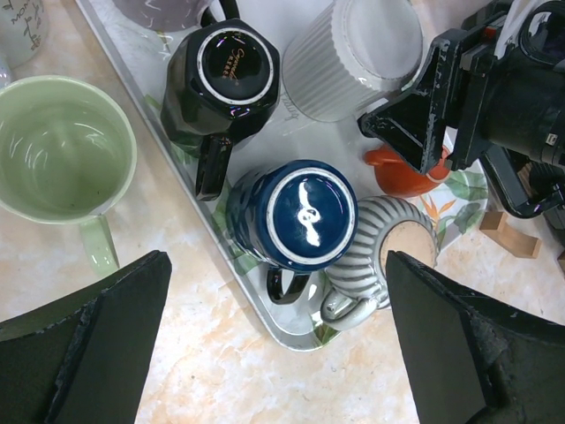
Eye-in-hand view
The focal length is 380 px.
Q1. Along the direction of approach, how far does the blue mug at (292, 209) lie ahead of the tips, in inches? Leave out the unit.
A1. 3.7

Q2. Along the direction of approach, how far does the tray at (294, 137) lie ahead of the tips, in inches? Leave out the unit.
A2. 8.2

Q3. Along the direction of approach, how far does the light green mug at (53, 147) lie ahead of the tips, in inches? Leave out the unit.
A3. 5.7

Q4. Test item: indicate whether the blue mug at (292, 209) is located left or right of the gripper.
A4. right

Q5. How far left/right must the TCP travel to sit in line with the tray at (294, 137), in inches?
A5. 0.7 to the right

Q6. Side of the light green mug at (53, 147) with respect to the end effector: left or right?
A6. left

